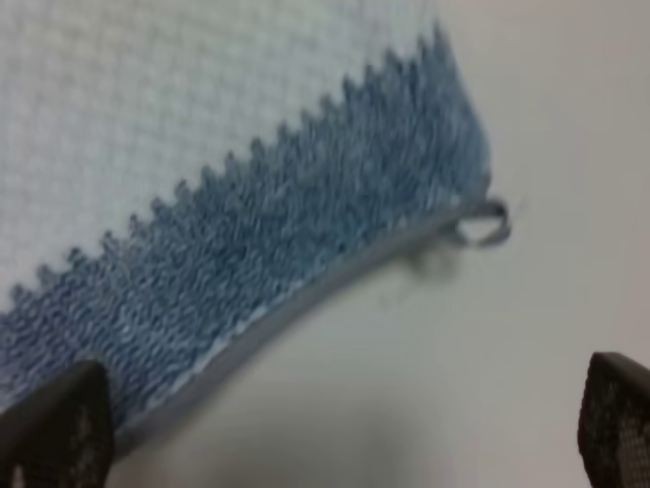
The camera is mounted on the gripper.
I'm wondering how far the hem near column 336, row 269 is from the point at column 300, row 456. Use centimetres. Use a full sentence.
Answer: As the crow flies, the point at column 300, row 456 to the hem near column 336, row 269 is 8.7cm.
Compare the point at column 300, row 456 with the hem near column 336, row 269: which one is closer to the camera? Use a full sentence.
Answer: Of the point at column 300, row 456 and the hem near column 336, row 269, the one in front from the camera's view is the hem near column 336, row 269.
Which one is closer up, the point at column 326, row 454 or the point at column 46, row 281? Use a full sentence.
Answer: Between the point at column 326, row 454 and the point at column 46, row 281, the lens is nearest to the point at column 46, row 281.
The point at column 366, row 174 nearer to the lens than the point at column 4, row 341?
Answer: no
how far the point at column 501, row 376 from the point at column 326, row 454
Use centimetres. Use a full sentence.
Answer: From the point at column 501, row 376 to the point at column 326, row 454 it is 8.1cm.
distance from camera to the point at column 501, row 376 in centimetres? Use a full sentence.
Answer: Along the camera's viewing axis, the point at column 501, row 376 is 26.1cm out.
distance from the point at column 366, row 174 to the point at column 270, row 246 in centimetres? Use a full sentence.
Answer: A string stretched from the point at column 366, row 174 to the point at column 270, row 246 would measure 3.5cm.
How far is the point at column 270, row 246 from me, looking through this camera in centimetres? Use a full sentence.
Answer: Measured from the camera, the point at column 270, row 246 is 17.7cm away.
